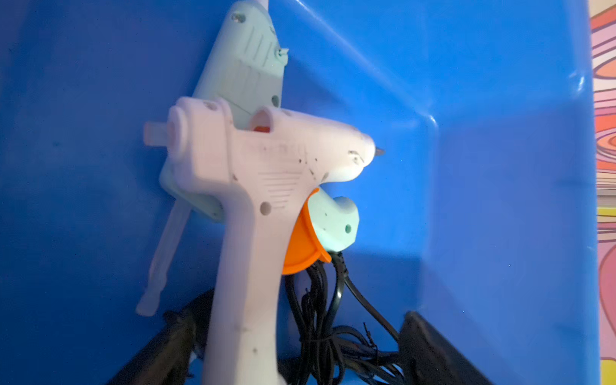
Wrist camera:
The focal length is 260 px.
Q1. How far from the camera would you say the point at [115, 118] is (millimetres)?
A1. Approximately 102 mm.

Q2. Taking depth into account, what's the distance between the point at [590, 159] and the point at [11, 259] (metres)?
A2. The distance is about 0.368 m.

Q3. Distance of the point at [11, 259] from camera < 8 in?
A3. yes

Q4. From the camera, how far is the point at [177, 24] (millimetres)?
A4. That's 116 mm.

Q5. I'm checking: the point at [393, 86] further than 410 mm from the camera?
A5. no

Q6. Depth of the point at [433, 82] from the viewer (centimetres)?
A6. I'd say 24.0 cm.

